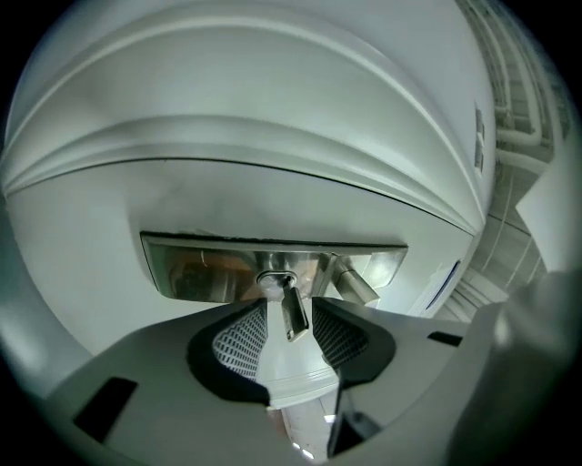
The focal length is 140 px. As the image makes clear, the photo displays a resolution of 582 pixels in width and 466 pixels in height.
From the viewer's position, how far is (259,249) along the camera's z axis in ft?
0.342

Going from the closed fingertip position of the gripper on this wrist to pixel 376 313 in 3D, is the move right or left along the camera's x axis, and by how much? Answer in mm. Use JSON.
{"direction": "right", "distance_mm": 40}

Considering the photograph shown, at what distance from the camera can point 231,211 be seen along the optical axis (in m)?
0.099

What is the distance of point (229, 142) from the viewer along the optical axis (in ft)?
0.262

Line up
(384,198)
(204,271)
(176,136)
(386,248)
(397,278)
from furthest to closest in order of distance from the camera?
(397,278)
(386,248)
(384,198)
(204,271)
(176,136)

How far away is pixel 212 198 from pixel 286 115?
0.080 meters

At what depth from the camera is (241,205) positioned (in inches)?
3.93

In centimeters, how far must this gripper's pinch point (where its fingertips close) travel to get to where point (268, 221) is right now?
6.8

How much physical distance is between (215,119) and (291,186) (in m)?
0.073

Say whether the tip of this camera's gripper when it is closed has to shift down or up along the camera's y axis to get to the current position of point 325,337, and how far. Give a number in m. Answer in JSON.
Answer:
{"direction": "down", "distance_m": 0.020}

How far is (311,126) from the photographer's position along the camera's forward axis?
8.4 cm

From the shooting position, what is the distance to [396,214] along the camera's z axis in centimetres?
15.3

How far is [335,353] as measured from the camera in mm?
69

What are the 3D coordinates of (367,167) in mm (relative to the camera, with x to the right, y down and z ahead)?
(71, -61, 112)

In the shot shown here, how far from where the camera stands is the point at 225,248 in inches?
3.89

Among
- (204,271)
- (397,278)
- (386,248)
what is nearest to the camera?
(204,271)

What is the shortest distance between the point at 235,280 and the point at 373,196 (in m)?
0.157

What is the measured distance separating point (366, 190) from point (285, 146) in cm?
8.8

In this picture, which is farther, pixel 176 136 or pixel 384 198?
pixel 384 198

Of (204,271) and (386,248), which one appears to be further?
(386,248)

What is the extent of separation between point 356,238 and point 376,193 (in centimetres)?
5.4

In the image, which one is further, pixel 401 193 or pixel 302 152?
pixel 401 193

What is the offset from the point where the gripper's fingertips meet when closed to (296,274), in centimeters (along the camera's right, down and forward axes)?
(-0.3, -1.6, 0.7)

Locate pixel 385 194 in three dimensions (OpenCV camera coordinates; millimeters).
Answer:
(104, -42, 133)

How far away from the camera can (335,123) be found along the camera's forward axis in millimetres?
83

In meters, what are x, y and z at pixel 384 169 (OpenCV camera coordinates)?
(0.093, -0.063, 0.116)
